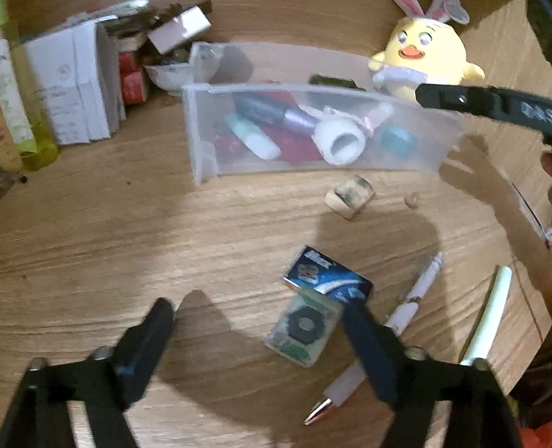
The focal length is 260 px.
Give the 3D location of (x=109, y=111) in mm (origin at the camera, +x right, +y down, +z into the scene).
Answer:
(-169, -119, 203)

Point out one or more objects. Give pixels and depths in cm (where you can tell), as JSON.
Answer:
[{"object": "tiny brown nub", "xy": [412, 201], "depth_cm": 20.1}, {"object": "small cube", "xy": [349, 196], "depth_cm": 17.9}, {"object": "tabletop", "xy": [93, 256], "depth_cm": 13.4}, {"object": "green packet", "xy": [302, 326], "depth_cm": 11.3}, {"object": "blue box", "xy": [328, 279], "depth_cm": 13.5}, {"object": "yellow bottle", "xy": [15, 102]}]

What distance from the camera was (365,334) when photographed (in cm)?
8.5

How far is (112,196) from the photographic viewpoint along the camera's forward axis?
16.9 cm

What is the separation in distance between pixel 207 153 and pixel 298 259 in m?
0.095

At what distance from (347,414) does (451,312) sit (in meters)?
0.099

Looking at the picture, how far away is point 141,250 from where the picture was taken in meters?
0.142

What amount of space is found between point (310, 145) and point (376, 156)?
0.221 ft

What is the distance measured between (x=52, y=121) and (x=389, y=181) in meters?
0.353

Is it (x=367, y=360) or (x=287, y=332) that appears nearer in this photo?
(x=367, y=360)

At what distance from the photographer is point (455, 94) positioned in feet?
0.403

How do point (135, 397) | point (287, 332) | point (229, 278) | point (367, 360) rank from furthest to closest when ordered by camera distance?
point (229, 278) → point (287, 332) → point (367, 360) → point (135, 397)

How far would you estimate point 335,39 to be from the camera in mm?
351

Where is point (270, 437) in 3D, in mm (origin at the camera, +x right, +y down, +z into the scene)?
(-1, 97, 86)

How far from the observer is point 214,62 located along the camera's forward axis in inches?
9.52

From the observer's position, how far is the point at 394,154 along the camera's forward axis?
21.0cm

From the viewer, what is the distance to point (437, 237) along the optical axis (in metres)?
0.178

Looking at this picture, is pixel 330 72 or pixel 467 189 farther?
pixel 330 72
